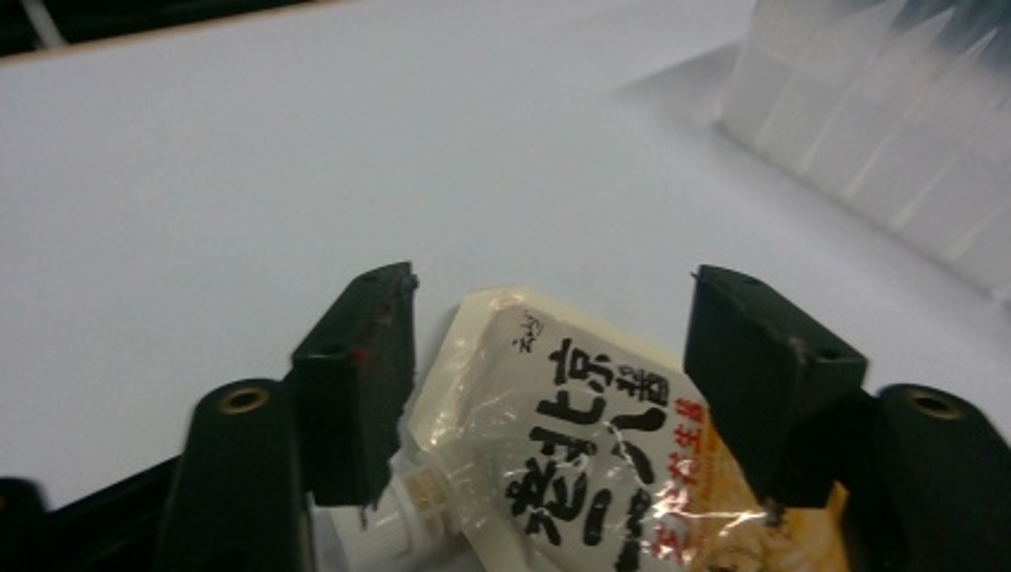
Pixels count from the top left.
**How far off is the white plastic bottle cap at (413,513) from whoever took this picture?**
0.125 m

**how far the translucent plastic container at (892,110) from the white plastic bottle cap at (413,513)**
0.245 m

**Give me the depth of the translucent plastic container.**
0.217 m

